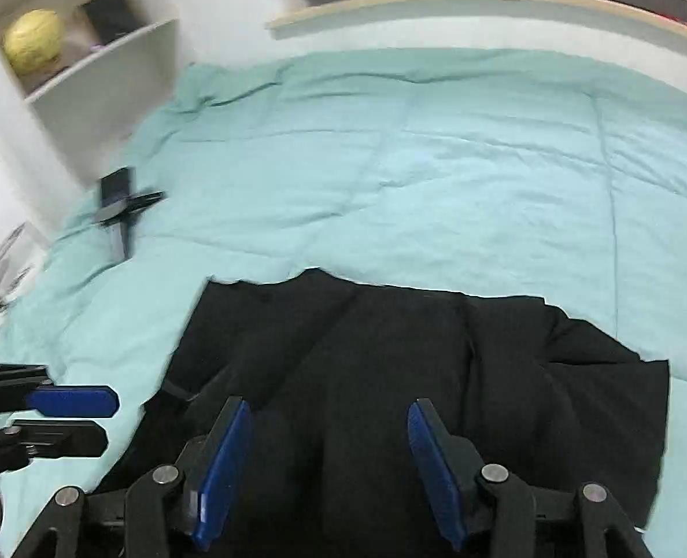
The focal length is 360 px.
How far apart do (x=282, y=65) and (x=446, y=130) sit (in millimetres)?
563

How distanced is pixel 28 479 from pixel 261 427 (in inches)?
18.93

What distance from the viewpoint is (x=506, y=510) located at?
0.187 ft

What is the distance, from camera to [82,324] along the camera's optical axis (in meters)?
0.54

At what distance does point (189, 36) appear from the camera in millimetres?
901

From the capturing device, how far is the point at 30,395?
13.7 cm

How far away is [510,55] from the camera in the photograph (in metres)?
0.63

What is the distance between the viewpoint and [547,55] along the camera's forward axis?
58.9cm

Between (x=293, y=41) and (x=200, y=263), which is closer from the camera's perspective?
(x=200, y=263)

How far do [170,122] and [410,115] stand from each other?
71.2 cm

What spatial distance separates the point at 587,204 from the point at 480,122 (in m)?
0.26

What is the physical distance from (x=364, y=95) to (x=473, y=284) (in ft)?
1.85

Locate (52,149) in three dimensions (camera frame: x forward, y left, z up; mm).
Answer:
(677, 738, 371)

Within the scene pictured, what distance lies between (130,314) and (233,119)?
602mm

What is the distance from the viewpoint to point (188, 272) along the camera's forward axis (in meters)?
0.54

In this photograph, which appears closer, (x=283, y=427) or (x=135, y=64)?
(x=283, y=427)

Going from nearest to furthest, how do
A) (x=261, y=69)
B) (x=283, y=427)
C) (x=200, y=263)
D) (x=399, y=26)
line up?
(x=283, y=427) → (x=200, y=263) → (x=399, y=26) → (x=261, y=69)

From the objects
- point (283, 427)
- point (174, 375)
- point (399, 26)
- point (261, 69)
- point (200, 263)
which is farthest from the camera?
point (261, 69)

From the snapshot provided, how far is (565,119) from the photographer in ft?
1.72

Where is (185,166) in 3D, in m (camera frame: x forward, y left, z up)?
(0.794, 0.374, 0.282)

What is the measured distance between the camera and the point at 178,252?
0.58 meters

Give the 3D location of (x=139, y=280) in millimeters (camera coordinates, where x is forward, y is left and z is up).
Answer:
(566, 354, 7)

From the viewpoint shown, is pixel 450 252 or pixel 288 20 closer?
pixel 450 252
